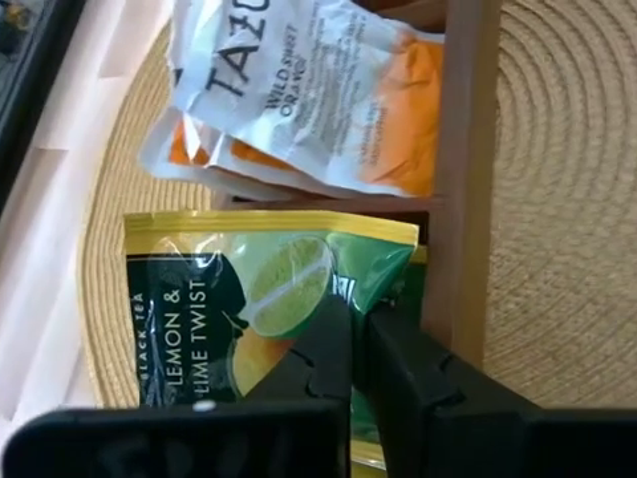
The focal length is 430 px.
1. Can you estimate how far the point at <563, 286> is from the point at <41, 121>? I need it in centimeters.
35.1 cm
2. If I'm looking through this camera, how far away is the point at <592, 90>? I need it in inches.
5.8 in
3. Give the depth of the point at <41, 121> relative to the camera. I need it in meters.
0.318 m
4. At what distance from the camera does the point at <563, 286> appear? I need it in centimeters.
13.5 cm
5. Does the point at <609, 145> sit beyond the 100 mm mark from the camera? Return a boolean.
true
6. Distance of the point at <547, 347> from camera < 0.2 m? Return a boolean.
true
